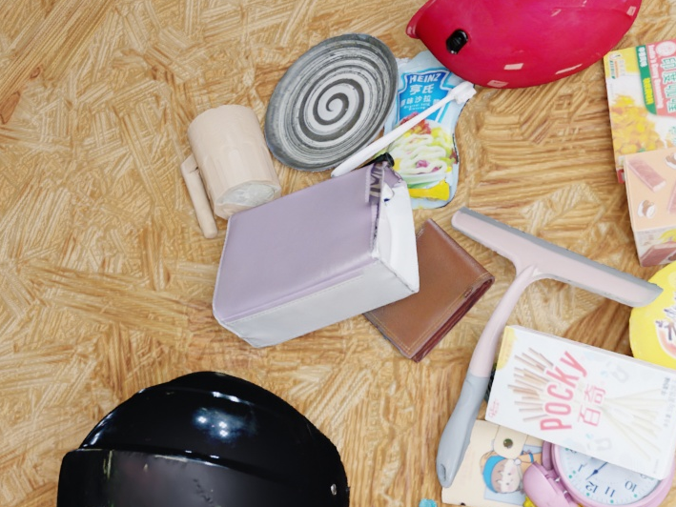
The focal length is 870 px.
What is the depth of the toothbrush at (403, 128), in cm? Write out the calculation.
Opposite edges: (335, 177), (473, 86)
Physical size parallel to the image plane ≈ 17.6 cm
Size in pixels = √((473 - 335)² + (177 - 86)²) = 165 px
Depth = focal length · physical size / size in pixels = 870 · 17.6 / 165 = 92.8 cm
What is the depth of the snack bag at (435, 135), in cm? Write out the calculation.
Opposite edges: (429, 51), (417, 208)
Physical size parallel to the image plane ≈ 17.2 cm
Size in pixels = √((429 - 417)² + (208 - 51)²) = 157 px
Depth = focal length · physical size / size in pixels = 870 · 17.2 / 157 = 95.3 cm
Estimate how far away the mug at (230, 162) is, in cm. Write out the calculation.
Opposite edges: (208, 109), (241, 211)
Physical size parallel to the image plane ≈ 12.2 cm
Size in pixels = √((241 - 208)² + (211 - 109)²) = 107 px
Depth = focal length · physical size / size in pixels = 870 · 12.2 / 107 = 99.2 cm
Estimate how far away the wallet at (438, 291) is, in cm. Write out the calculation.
Opposite edges: (463, 248), (382, 335)
Physical size parallel to the image plane ≈ 12.1 cm
Size in pixels = √((463 - 382)² + (335 - 248)²) = 119 px
Depth = focal length · physical size / size in pixels = 870 · 12.1 / 119 = 88.5 cm
